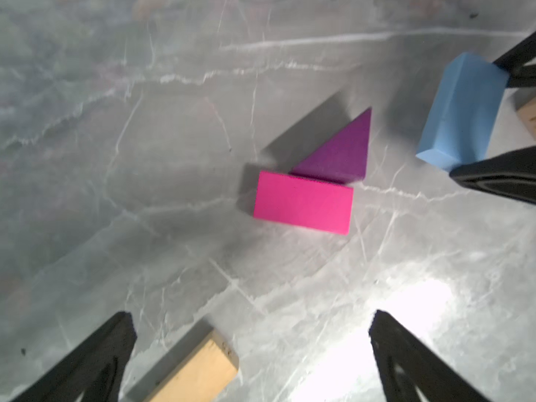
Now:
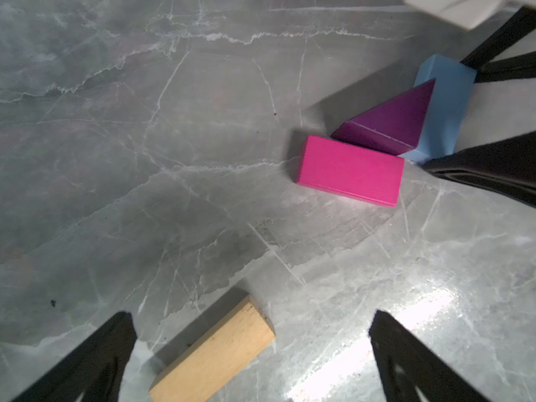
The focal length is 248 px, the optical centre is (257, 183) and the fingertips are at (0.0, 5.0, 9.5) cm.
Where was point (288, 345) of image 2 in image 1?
[254, 376]
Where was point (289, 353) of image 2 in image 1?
[256, 383]
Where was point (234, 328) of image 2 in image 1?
[199, 363]
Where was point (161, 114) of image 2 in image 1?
[120, 158]
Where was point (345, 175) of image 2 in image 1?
[297, 208]
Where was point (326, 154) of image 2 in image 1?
[278, 189]
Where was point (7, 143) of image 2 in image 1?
out of view
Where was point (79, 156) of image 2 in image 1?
[42, 205]
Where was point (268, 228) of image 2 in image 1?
[228, 262]
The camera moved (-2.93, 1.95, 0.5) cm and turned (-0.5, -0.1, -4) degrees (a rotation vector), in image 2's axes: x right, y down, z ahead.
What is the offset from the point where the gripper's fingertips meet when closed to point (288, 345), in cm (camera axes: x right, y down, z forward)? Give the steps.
Match in image 1: (254, 376)
Lens distortion: small
With the camera's turn undone = (254, 376) rotated by (0.5, 0.1, 4) degrees = (241, 372)
Shift in x = 241 - 288 = -47 px
Pixels from centre = 241 - 257 = -16 px
Depth = (focal length · move right - pixels from centre · move ahead) / shift = (248 · (-2.93) - (-16) · 0.5) / (-47) = (-726.64 - (-8)) / (-47) = -718.64 / (-47) = 15.3 cm
Right of the camera ≈ 1.9 cm
Down from the camera ≈ 9.4 cm
From the fingertips = (right, down, depth) - fingertips = (1.9, 9.4, 15.3) - (0.0, 5.0, 9.5) = (1.9, 4.4, 5.8) cm
Would the fingertips close on that exact spot? no
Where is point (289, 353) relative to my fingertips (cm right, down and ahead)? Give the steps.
Match in image 1: (256, 383)
Lens distortion: small
With the camera's turn undone = (256, 383) rotated by (0.5, 0.1, 4) degrees = (243, 379)
Shift in x = 243 - 289 = -46 px
Pixels from centre = 243 - 257 = -14 px
Depth = (focal length · move right - pixels from centre · move ahead) / shift = (248 · (-2.93) - (-14) · 0.5) / (-46) = (-726.64 - (-7)) / (-46) = -719.64 / (-46) = 15.6 cm
Right of the camera ≈ 2.0 cm
Down from the camera ≈ 10.0 cm
From the fingertips = (right, down, depth) - fingertips = (2.0, 10.0, 15.6) - (0.0, 5.0, 9.5) = (2.0, 5.0, 6.1) cm
Would the fingertips close on that exact spot? no
